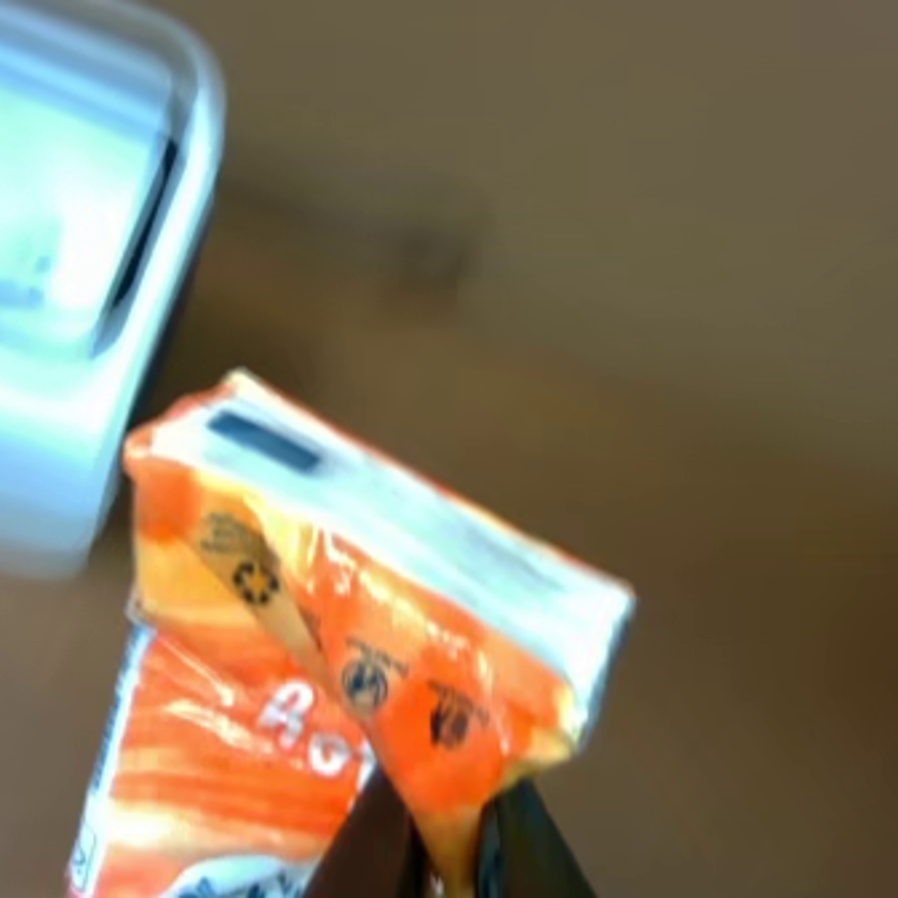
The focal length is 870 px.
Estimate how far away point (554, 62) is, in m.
0.28
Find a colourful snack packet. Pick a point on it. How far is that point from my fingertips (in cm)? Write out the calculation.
Where the fingertips would meet: pixel (447, 796), depth ≈ 9.5 cm
Colourful snack packet: pixel (453, 626), depth ≈ 7.6 cm
Forward = object depth − fingertip depth = 7.6 − 9.5 = -1.9 cm
Right of the fingertips ≈ 0.1 cm
Down from the fingertips ≈ -2.2 cm
Distance = √(forward² + right² + down²) = √((-1.9)² + 0.1² + (-2.2)²) = 2.9 cm
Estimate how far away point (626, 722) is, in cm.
27.6
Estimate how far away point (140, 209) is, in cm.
21.7
